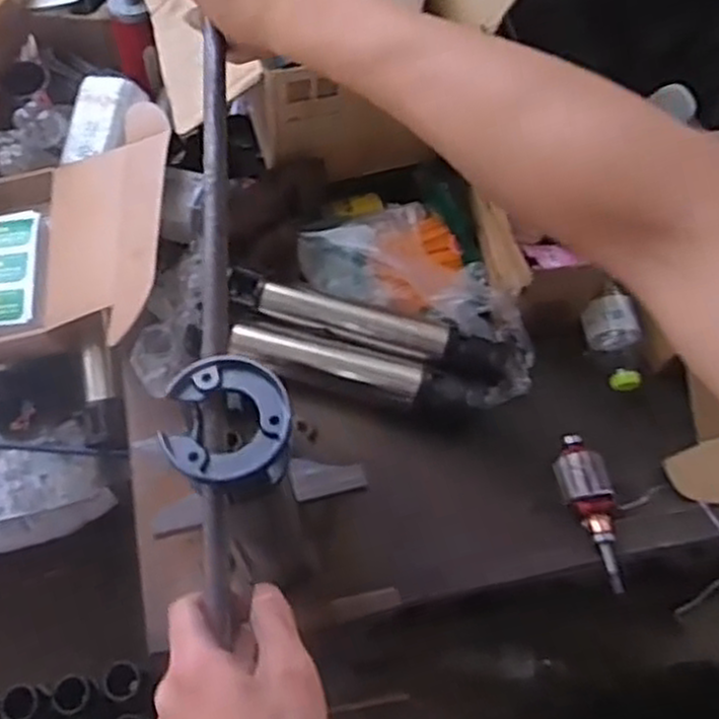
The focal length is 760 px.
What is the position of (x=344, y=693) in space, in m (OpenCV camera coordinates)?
(-0.035, 0.671, 1.557)

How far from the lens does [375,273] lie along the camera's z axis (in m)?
1.007

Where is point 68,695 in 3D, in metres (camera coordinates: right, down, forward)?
(-0.448, 0.515, 1.142)

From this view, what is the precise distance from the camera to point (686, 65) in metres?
1.098

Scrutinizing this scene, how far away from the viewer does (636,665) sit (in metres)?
1.459

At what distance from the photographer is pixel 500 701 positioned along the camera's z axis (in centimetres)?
156.4

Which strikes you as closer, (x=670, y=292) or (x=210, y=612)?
(x=670, y=292)

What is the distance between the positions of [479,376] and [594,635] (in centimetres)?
77.3

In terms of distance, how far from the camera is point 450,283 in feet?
3.101

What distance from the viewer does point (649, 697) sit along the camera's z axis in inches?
48.95

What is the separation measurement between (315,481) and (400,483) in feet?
0.784

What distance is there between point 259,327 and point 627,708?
84.2cm

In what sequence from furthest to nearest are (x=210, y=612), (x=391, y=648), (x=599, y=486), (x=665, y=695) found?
(x=391, y=648) > (x=665, y=695) > (x=599, y=486) > (x=210, y=612)

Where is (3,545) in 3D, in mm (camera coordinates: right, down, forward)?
(-656, 342, 1351)

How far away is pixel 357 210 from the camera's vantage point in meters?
1.031

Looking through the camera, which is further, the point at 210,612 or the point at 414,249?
the point at 414,249

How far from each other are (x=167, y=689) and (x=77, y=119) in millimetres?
911

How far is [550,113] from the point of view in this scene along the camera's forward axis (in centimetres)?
35.1

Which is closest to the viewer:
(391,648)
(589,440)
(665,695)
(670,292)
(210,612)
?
(670,292)

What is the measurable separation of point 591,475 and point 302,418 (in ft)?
1.122

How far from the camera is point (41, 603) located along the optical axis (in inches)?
63.68

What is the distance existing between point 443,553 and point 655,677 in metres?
0.561

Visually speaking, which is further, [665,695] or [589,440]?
[665,695]
